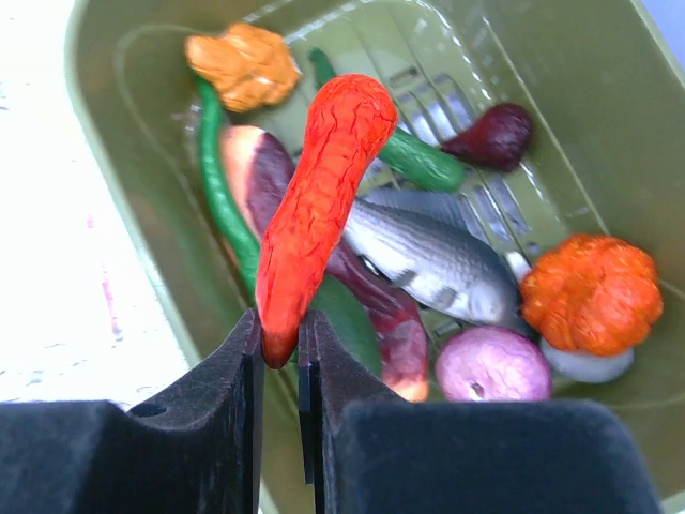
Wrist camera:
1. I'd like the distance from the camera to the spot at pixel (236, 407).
7.1 cm
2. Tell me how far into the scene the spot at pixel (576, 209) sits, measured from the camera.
34.7 cm
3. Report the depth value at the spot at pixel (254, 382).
8.5 cm
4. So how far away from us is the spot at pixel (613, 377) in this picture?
31.2 cm
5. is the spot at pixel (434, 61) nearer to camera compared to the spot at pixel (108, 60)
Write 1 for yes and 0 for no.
0
